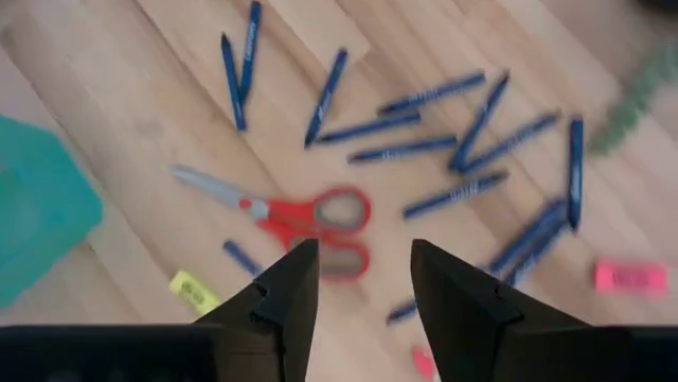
For the blue crayon at (458, 85), give the up-or-down offset from the gripper's boresight in the wrist image.
[A] down by 41 mm
[B] up by 41 mm
[B] up by 41 mm
Give me the fingertip distance to the red scissors at (328, 218).
[A] 125 mm
[B] 180 mm
[B] 180 mm
In the direction the gripper is pointing, how far off is the blue crayon at (458, 85)?
[A] 348 mm
[B] 188 mm
[B] 188 mm
